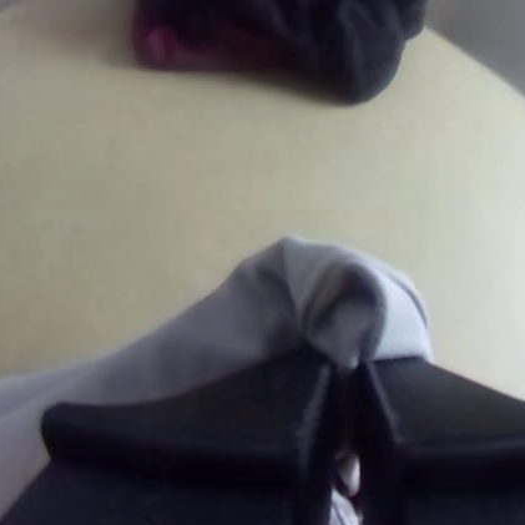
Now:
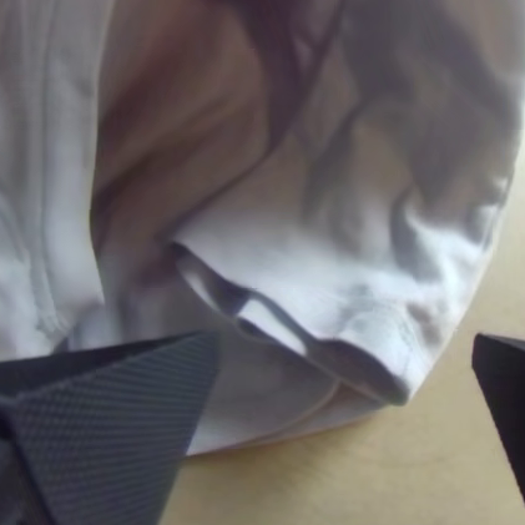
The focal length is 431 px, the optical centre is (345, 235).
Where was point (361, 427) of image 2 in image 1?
out of view
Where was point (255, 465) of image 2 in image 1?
out of view
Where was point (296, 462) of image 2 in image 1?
out of view
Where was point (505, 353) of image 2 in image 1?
on the gripper
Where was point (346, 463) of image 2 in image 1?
out of view
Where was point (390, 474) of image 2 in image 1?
out of view
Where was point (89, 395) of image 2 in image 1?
on the gripper
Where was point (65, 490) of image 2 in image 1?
on the gripper
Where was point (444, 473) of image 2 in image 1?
out of view
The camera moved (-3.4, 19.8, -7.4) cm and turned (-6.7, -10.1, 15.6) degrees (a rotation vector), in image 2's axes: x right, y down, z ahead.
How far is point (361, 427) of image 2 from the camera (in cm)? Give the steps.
In image 1: out of view, so can't triangulate
Estimated depth ~ 15.5 cm
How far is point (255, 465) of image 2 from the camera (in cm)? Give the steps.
In image 1: out of view, so can't triangulate
Estimated depth ~ 14.8 cm
